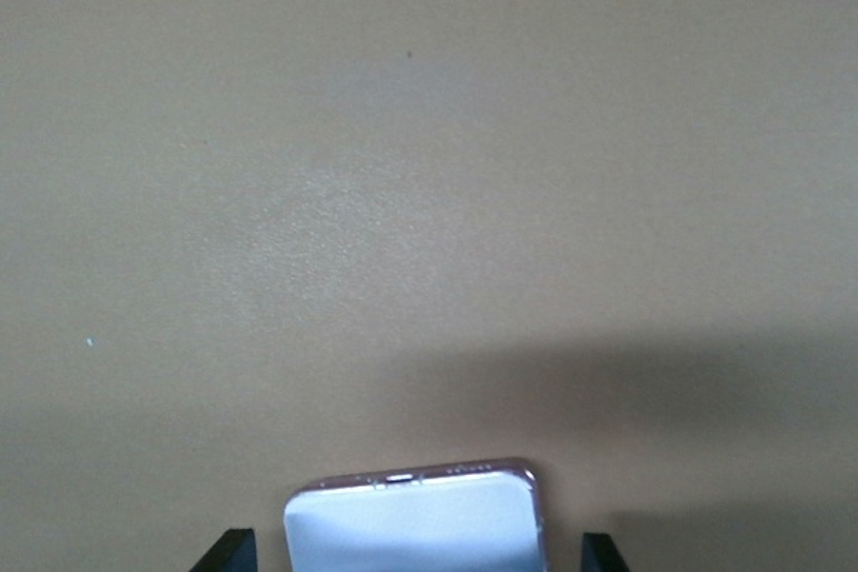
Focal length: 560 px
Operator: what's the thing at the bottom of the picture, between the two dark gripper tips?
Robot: a smartphone
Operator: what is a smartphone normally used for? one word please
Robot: communication
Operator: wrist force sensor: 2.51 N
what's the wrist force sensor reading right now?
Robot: 2.51 N
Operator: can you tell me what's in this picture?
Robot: a smartphone lies on a plain brownish surface at the bottom of the view, with dark gripper tips on either side of it.
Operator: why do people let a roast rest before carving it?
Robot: resting helps the meat hold on to its juices when it's cut.
